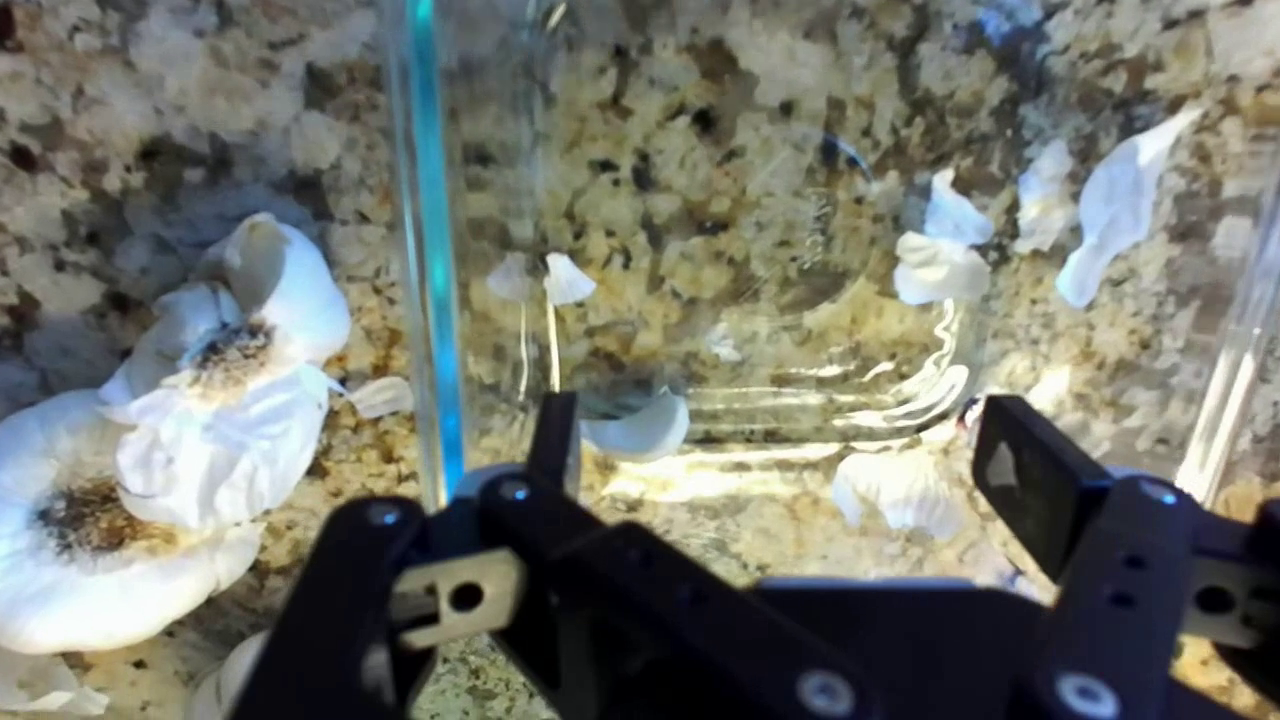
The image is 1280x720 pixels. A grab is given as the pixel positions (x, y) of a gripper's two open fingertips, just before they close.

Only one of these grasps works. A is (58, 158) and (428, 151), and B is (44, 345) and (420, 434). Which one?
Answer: B

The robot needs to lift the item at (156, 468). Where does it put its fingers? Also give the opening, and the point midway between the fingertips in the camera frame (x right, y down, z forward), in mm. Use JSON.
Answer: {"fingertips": [[98, 359], [394, 343]], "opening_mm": 68, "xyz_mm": [-94, -2, 175]}

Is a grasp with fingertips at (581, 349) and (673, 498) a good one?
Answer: Yes

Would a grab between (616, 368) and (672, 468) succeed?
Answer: Yes

